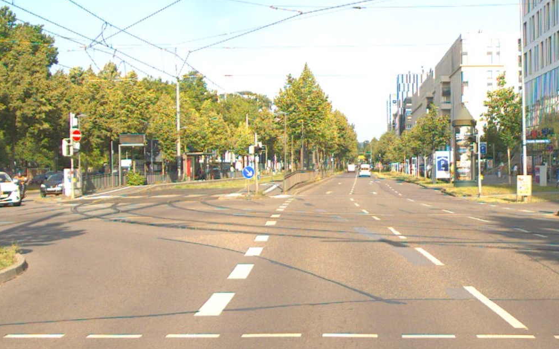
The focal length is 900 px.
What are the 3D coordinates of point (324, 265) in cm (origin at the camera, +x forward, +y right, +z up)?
(1345, 68, -129)

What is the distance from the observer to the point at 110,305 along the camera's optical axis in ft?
32.6

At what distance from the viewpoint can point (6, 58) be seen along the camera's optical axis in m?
81.7

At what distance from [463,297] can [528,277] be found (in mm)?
1934

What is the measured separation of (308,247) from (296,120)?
161ft

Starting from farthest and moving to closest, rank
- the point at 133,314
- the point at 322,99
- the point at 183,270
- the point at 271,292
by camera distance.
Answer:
1. the point at 322,99
2. the point at 183,270
3. the point at 271,292
4. the point at 133,314

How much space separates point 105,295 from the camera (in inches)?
418

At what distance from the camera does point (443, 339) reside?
7748 mm

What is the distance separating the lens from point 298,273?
40.7ft

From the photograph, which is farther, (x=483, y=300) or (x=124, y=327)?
(x=483, y=300)

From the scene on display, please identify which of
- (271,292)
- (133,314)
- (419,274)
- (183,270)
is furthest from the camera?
(183,270)

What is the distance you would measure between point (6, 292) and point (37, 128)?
68.8 meters

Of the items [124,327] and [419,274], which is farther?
[419,274]

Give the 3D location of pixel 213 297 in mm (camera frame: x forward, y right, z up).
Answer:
(10395, -733, -1334)

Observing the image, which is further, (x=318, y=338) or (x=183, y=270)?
(x=183, y=270)

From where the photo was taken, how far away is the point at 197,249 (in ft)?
53.8

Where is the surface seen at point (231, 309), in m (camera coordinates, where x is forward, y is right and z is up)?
(9.67, -0.50, -1.36)

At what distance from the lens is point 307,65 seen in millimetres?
75379

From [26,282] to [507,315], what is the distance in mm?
6416

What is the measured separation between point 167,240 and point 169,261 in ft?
14.4

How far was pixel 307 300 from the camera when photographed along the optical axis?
1013 centimetres

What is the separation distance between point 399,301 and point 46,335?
3739 millimetres

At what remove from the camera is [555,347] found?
7326 mm
